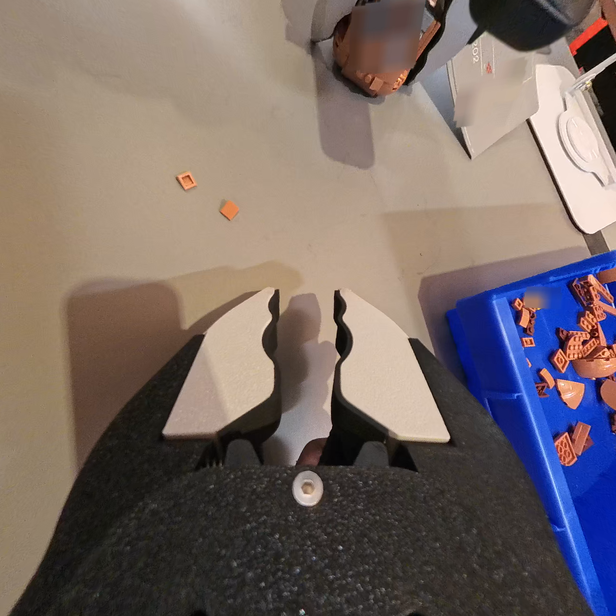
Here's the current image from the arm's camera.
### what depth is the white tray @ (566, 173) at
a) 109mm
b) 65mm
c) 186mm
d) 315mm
d) 315mm

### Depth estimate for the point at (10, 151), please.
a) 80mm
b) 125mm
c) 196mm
b) 125mm

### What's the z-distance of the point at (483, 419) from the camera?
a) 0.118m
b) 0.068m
b) 0.068m

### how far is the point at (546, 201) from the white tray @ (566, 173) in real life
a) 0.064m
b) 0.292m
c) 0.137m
a) 0.064m

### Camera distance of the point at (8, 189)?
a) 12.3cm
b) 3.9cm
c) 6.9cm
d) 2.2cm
a) 12.3cm

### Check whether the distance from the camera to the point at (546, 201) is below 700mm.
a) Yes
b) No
a) Yes

